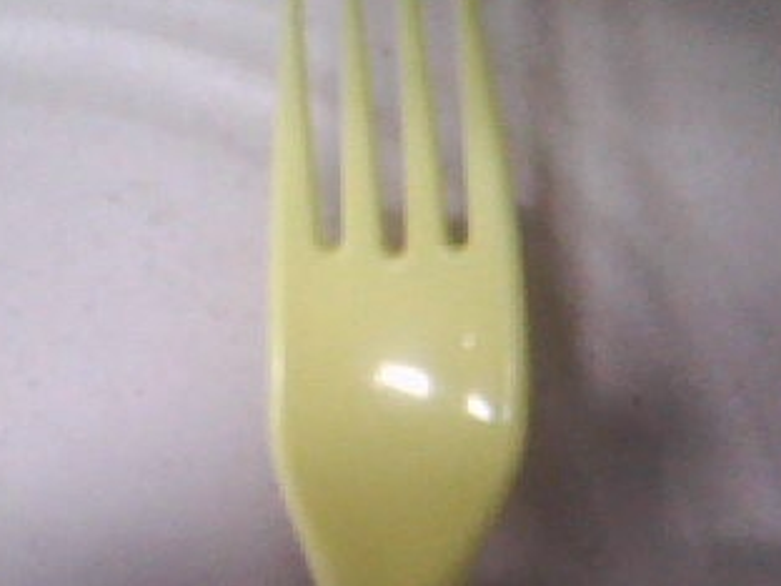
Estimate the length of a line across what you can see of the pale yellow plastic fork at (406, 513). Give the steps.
Physical size: about 1.9 cm
Edge pixels: (291, 513), (496, 513)
Apparent size = 496 - 291 = 205 px
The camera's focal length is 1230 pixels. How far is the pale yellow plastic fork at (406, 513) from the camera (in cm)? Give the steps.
Distance from the camera = focal length * physical size / apparent size = 1230 * 1.9 / 205 = 11.4 cm
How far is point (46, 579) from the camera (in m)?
0.140
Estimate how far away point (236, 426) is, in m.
0.135
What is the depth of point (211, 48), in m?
0.127
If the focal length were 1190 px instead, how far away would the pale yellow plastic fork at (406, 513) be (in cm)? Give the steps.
Distance from the camera = focal length * physical size / apparent size = 1190 * 1.9 / 205 = 11.0 cm
